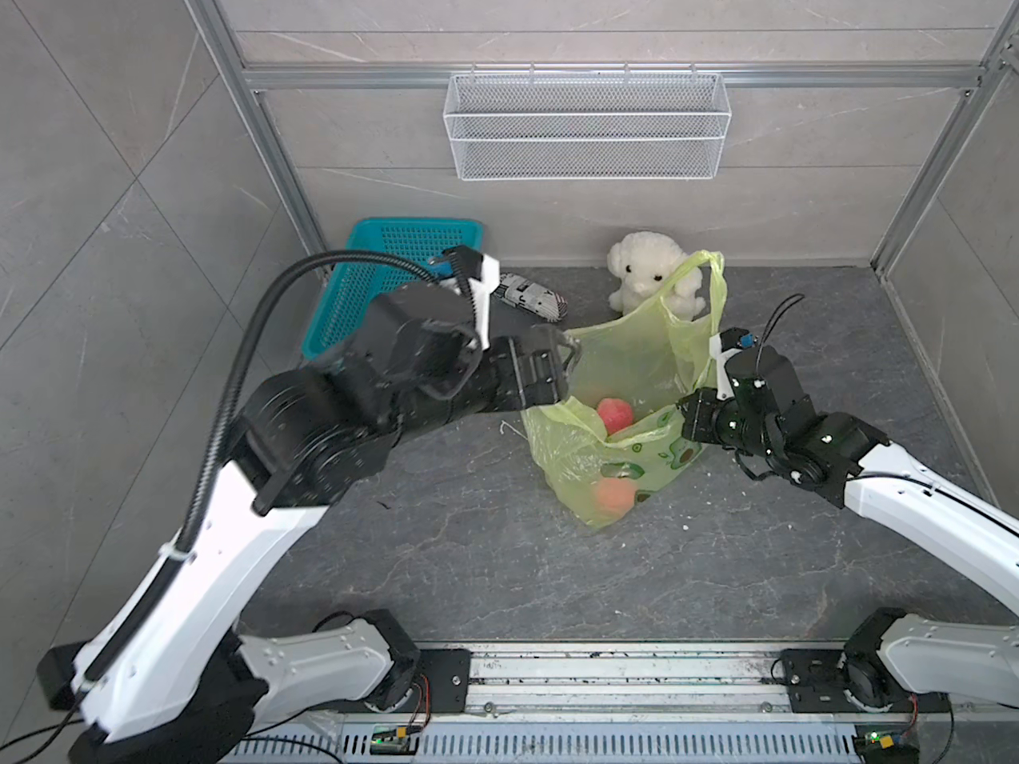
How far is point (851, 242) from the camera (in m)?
1.236
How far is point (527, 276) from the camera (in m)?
1.195
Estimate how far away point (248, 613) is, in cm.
40.1
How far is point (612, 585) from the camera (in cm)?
83.3
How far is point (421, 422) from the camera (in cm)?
42.9
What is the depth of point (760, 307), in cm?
116.7
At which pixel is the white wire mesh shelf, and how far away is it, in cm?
(679, 132), 90.0 cm
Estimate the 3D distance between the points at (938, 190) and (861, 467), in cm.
78.8
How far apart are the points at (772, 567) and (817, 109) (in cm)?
74.8
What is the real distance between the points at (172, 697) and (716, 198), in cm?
105.4
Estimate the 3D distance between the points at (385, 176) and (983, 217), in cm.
106.0
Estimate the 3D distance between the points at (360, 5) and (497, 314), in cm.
56.3
